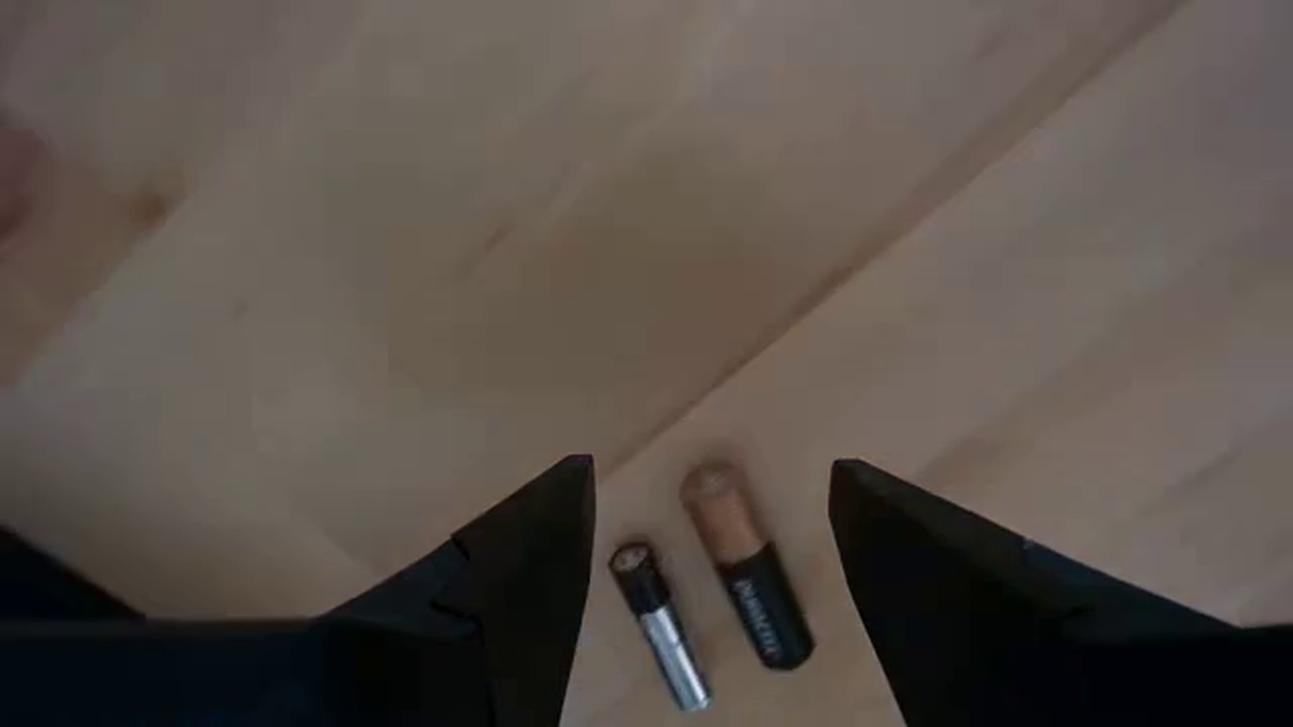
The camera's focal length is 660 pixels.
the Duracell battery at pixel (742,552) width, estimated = 0.6 in
